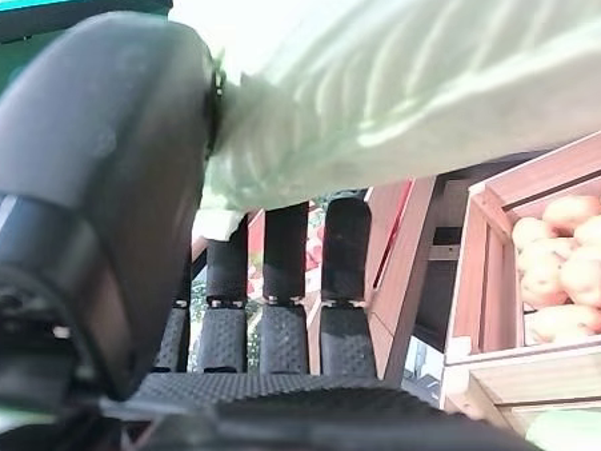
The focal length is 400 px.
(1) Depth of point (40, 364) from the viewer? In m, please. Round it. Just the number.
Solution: 0.05
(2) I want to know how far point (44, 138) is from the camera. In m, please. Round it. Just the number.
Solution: 0.05
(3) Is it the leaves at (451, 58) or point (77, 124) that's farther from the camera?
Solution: leaves at (451, 58)
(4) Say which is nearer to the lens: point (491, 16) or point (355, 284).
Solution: point (491, 16)
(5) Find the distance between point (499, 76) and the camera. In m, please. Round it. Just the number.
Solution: 0.07
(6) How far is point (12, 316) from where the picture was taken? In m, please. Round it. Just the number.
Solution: 0.04
